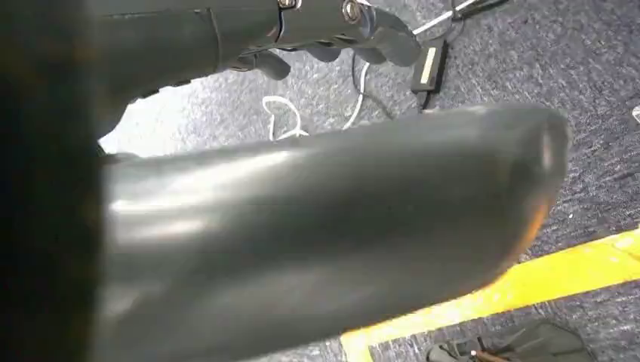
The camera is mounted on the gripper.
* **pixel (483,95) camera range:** 563 mm
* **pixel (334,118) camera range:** 800 mm
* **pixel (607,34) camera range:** 474 mm
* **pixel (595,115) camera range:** 457 mm
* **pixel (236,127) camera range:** 1029 mm
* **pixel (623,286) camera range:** 403 mm
